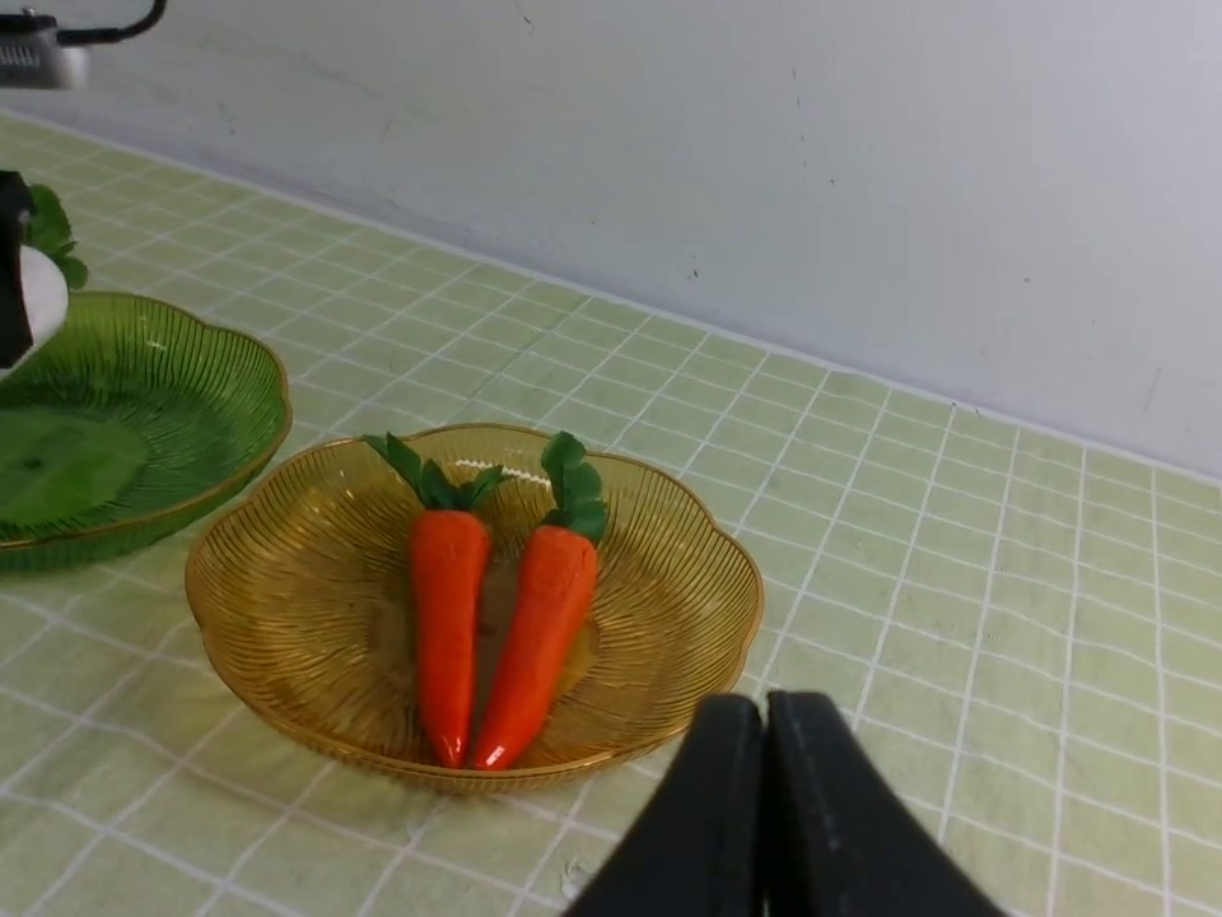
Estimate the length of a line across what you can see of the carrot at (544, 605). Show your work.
Actual size: about 3.3 cm
Edges: (516, 599), (585, 616)
Size in the image = sqrt((585 - 516)^2 + (616 - 599)^2) = 71 px
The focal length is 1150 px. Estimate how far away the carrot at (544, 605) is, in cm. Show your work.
Depth = focal length * actual size / size in the image = 1150 * 3.3 / 71 = 53.5 cm
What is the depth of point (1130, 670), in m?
0.628
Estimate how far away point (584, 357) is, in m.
0.817
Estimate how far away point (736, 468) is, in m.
0.726
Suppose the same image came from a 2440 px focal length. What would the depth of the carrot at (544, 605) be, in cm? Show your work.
Depth = focal length * actual size / size in the image = 2440 * 3.3 / 71 = 113.4 cm
